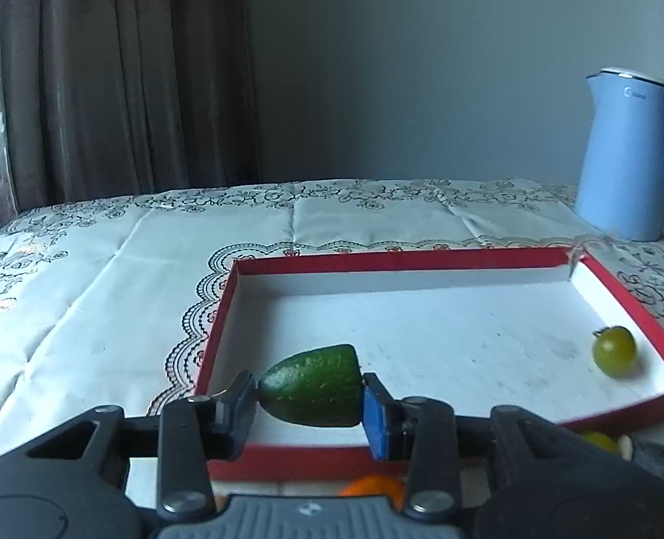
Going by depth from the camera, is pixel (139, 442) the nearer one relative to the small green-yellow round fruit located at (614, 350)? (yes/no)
Yes
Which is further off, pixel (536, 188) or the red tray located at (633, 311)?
Pixel (536, 188), I'd say.
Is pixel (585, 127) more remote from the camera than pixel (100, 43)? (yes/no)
Yes
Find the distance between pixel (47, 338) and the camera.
Looks like 289 millimeters.
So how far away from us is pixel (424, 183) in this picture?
Its depth is about 661 millimeters.
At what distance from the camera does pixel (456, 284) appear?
Approximately 355 millimeters.
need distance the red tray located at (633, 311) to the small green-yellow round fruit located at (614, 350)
About 65 millimeters apart.
